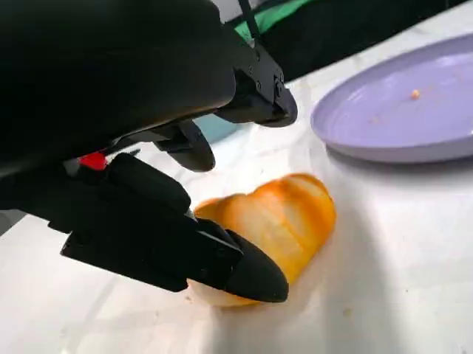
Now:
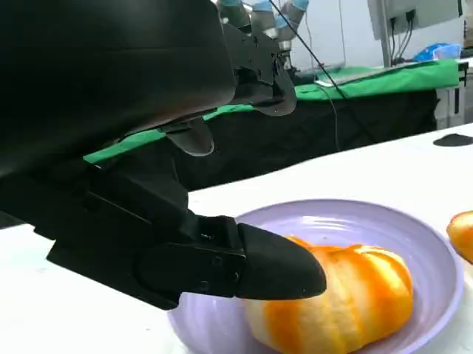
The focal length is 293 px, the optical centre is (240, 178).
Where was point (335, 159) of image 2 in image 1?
[454, 14]
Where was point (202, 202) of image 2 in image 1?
[308, 85]
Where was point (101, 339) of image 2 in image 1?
[262, 176]
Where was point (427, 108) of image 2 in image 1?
out of view
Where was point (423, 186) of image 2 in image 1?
out of view
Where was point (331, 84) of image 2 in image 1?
out of view
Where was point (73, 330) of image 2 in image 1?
[236, 176]
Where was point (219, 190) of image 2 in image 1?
[321, 73]
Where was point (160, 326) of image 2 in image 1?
[307, 161]
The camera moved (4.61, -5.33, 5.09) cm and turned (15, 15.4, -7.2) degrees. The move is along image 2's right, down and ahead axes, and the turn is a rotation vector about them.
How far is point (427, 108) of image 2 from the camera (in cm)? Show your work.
Same point in image 1: out of view, so can't triangulate
Depth: about 76.8 cm
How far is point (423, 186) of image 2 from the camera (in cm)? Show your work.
Same point in image 1: out of view, so can't triangulate
Depth: about 33.1 cm
